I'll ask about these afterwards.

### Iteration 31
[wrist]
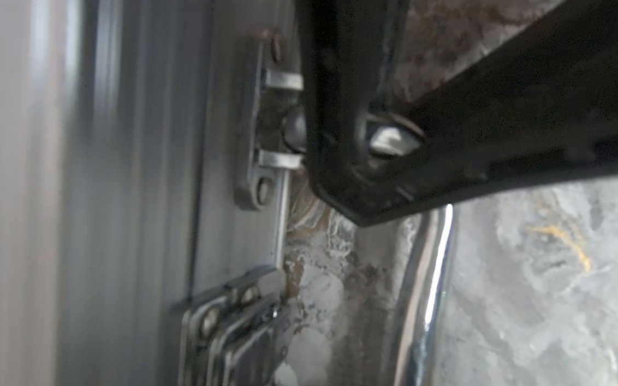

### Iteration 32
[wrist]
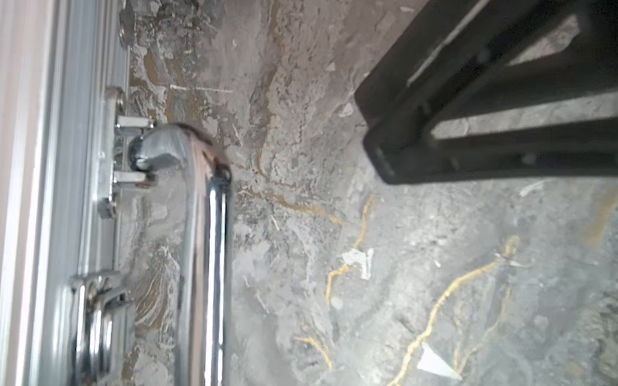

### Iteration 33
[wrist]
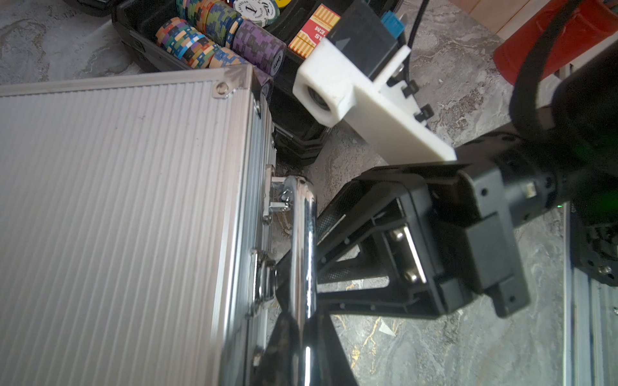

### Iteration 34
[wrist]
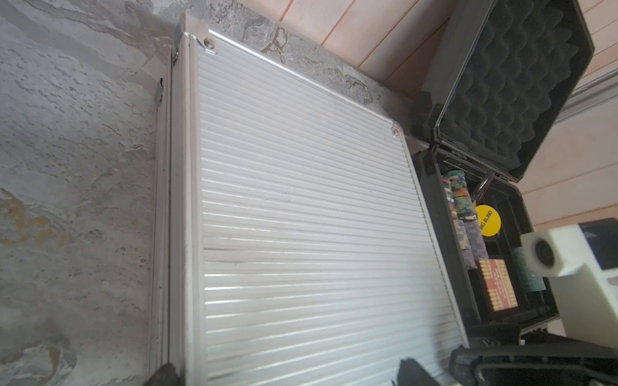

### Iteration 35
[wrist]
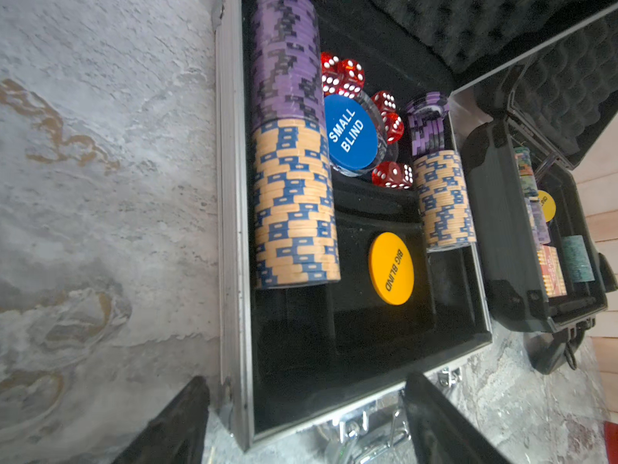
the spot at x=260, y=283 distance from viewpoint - 108 millimetres
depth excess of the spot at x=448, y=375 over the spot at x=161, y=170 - 73 millimetres
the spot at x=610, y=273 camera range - 449 millimetres
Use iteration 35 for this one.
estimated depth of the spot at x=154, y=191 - 117 millimetres
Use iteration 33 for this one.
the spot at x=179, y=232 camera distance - 91 millimetres
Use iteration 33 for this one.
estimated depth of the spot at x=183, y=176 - 96 millimetres
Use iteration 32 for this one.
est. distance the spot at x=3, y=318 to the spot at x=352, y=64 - 164 millimetres
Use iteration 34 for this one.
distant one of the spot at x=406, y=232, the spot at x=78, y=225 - the spot at x=406, y=232
